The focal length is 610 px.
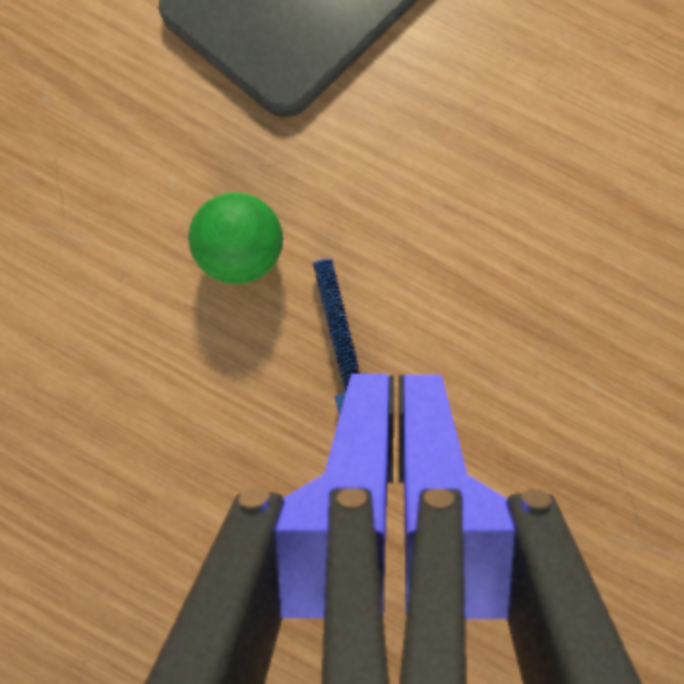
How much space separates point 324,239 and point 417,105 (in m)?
0.068

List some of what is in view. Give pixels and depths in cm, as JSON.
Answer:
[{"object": "bolt", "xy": [336, 324], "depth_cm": 21.4}, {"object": "ball", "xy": [235, 237], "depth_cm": 19.7}]

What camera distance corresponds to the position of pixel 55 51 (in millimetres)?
241

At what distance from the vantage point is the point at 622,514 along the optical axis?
213 millimetres

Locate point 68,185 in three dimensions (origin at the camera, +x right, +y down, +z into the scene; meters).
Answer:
(-0.100, -0.059, 0.233)

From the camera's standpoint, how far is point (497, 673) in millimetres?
207

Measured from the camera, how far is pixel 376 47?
0.241 meters

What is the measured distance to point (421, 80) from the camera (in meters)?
0.238

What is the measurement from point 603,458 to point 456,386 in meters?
0.058

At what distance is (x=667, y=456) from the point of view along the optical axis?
21.5 centimetres

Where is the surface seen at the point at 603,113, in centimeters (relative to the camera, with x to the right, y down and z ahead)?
(10.8, -9.4, 23.5)

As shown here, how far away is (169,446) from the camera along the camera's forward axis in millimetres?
219

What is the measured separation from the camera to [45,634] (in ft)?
0.693
